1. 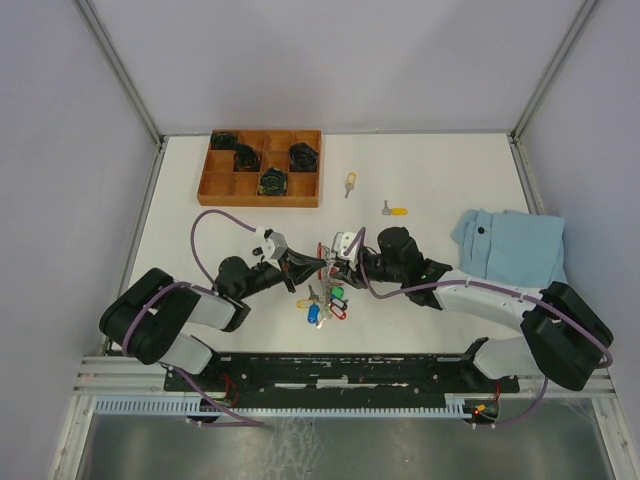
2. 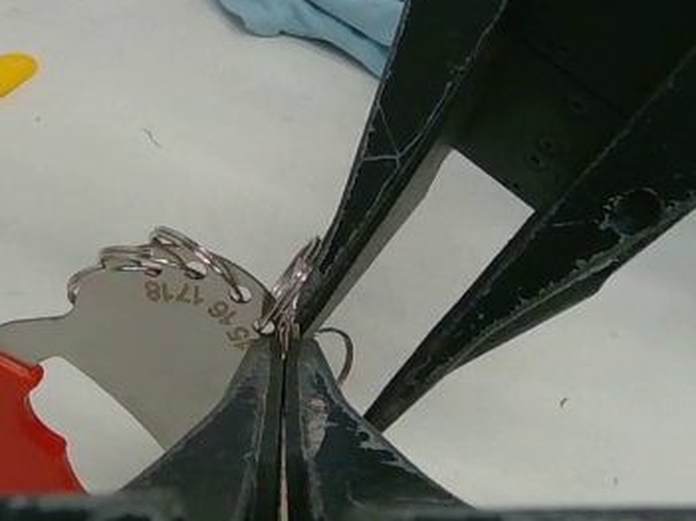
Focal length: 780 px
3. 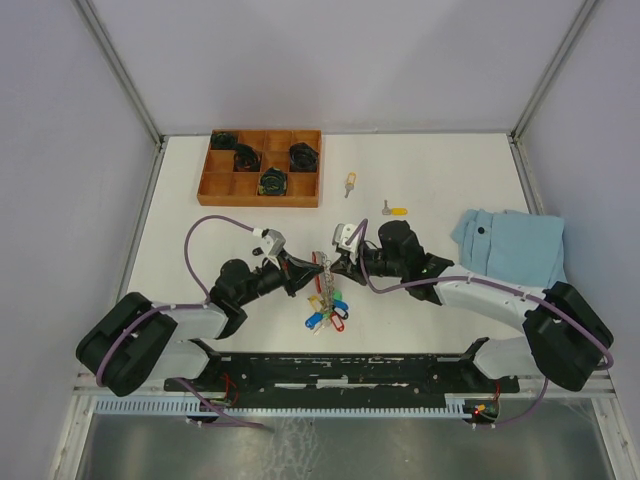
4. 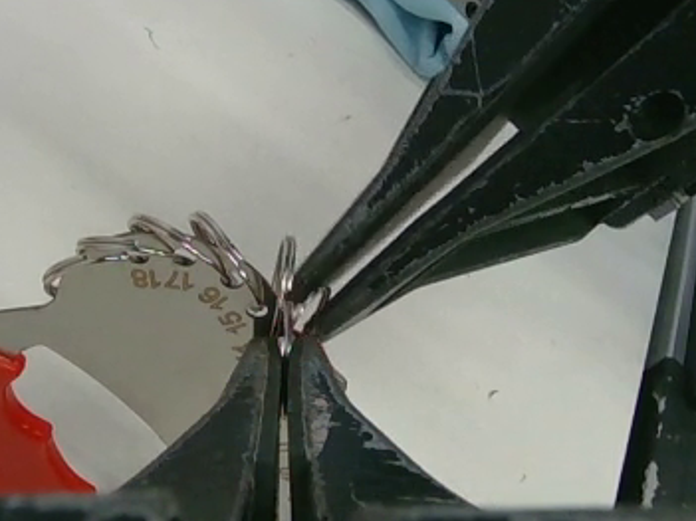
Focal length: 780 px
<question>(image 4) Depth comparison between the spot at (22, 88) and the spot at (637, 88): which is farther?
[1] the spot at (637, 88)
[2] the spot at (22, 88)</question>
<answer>2</answer>
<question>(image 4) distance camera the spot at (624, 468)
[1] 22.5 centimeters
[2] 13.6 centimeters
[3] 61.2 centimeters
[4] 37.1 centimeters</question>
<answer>4</answer>
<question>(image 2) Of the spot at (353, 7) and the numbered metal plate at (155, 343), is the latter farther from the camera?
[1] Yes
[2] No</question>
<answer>2</answer>
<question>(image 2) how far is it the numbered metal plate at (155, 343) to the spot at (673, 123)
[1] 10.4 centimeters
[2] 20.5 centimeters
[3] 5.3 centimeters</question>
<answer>1</answer>
